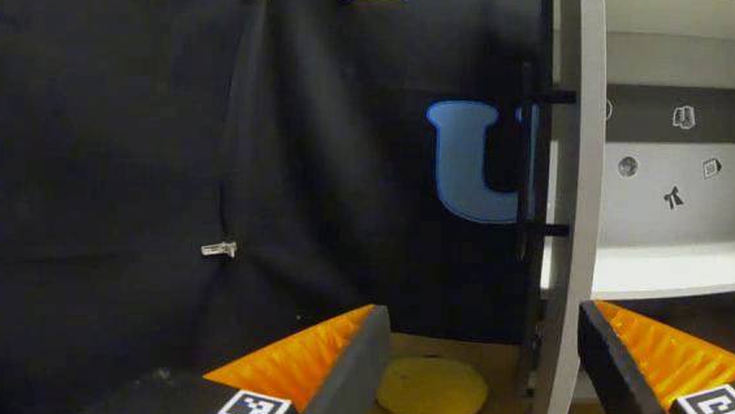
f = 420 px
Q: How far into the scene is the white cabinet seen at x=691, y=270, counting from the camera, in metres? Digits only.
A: 0.48
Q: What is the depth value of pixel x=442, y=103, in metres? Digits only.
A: 0.91
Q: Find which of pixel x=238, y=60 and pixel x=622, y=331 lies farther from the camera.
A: pixel x=238, y=60
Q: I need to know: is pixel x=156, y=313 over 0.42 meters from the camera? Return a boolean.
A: true
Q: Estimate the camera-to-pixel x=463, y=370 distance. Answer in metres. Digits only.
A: 0.72
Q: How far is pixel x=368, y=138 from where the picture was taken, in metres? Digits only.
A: 0.96
